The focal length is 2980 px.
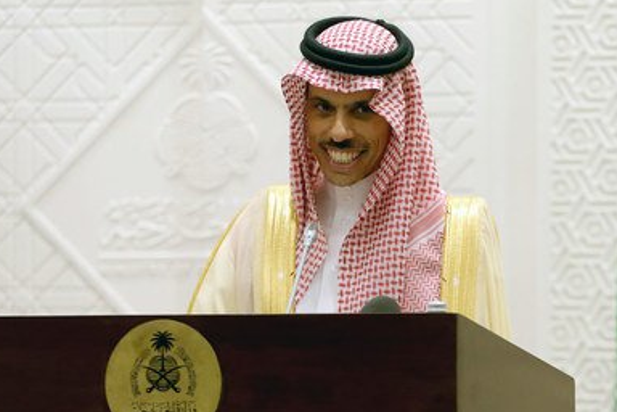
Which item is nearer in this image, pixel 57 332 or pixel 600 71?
pixel 57 332

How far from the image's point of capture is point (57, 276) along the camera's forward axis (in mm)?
9580

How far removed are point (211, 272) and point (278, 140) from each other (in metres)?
4.39

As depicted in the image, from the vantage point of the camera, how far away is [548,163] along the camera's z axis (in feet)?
29.4

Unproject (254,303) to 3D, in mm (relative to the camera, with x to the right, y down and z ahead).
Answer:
(-90, 163, 4979)

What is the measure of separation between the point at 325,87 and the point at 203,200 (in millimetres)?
4663

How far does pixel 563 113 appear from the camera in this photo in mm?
8963

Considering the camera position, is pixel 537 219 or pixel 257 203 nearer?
pixel 257 203

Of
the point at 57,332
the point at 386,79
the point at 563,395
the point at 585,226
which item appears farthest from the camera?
the point at 585,226

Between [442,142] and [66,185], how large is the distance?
1276 mm

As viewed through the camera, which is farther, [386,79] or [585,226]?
[585,226]

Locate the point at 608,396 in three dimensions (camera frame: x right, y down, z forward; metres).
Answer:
(0.89, 0.56, 8.81)

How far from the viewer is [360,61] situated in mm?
4849

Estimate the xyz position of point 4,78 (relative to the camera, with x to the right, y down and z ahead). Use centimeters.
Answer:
(-98, -41, 965)

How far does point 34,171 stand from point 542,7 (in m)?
1.78

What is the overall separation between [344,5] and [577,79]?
0.82m

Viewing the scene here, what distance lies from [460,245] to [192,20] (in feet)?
15.7

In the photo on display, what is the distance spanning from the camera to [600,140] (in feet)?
29.3

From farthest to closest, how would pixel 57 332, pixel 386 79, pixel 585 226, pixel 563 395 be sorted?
pixel 585 226 > pixel 386 79 > pixel 563 395 > pixel 57 332

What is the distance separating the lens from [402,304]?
4.84 meters

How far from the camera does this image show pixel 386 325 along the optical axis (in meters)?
3.09

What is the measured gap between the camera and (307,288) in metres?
4.91

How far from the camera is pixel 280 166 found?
9382 mm
